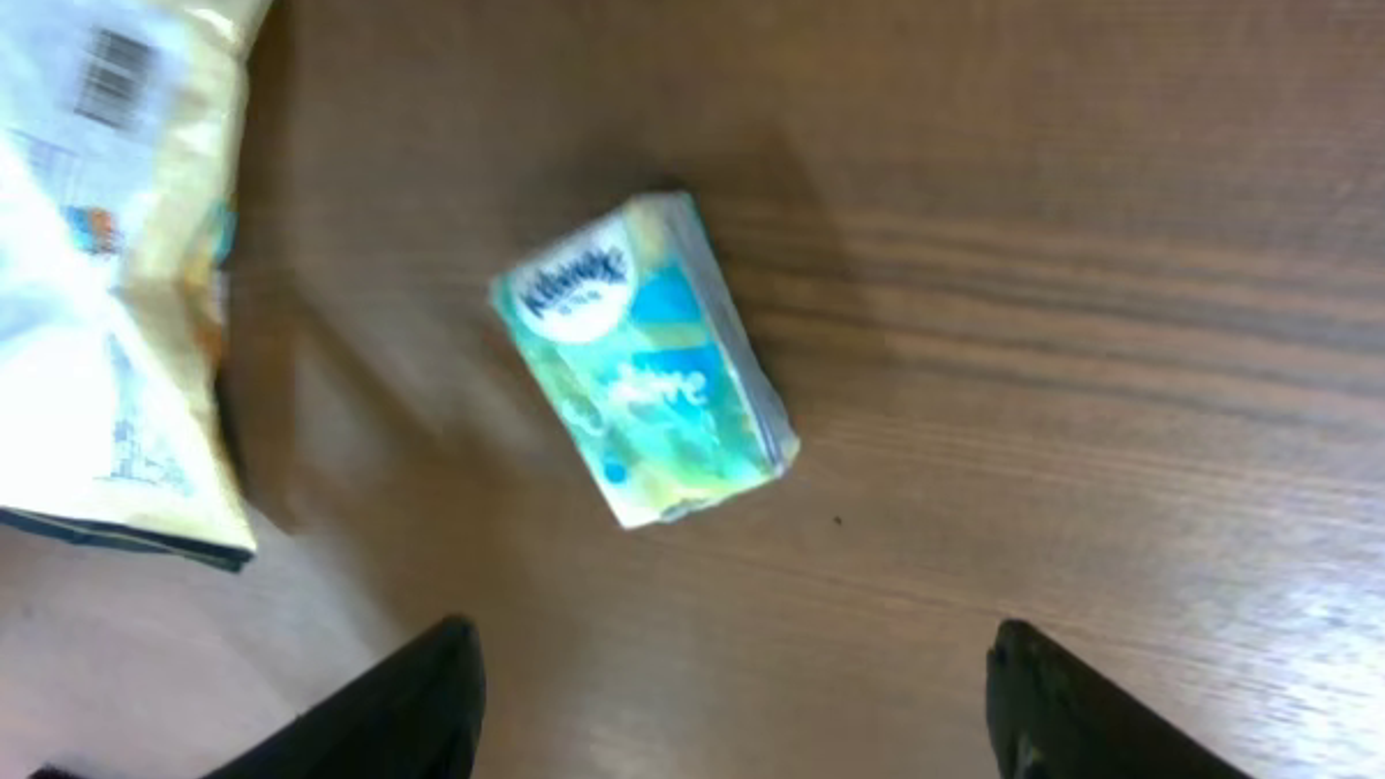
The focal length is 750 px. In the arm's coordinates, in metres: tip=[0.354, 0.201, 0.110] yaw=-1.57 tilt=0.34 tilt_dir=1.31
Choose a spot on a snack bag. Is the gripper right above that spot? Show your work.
Snack bag: pixel (116, 247)
Where the gripper would land: (871, 381)
Offset right in the picture ≈ -0.222 m
Offset up in the picture ≈ 0.028 m
Picture right, in the arm's axes = (cos(yaw), sin(yaw)) = (cos(-1.57), sin(-1.57)) = (0.001, -1.000)
Picture up, in the arm's axes = (-sin(yaw), cos(yaw)) = (1.000, 0.001)
Move = offset right × picture right + offset up × picture up = -0.222 × (0.001, -1.000) + 0.028 × (1.000, 0.001) = (0.028, 0.222) m
Goal = tip + move = (0.354, 0.201) + (0.028, 0.222) = (0.382, 0.423) m
Length of the move = √(0.028² + 0.222²) = 0.224 m
Lined up (within 0.02 m)? 0.224 ≥ 0.02, so no
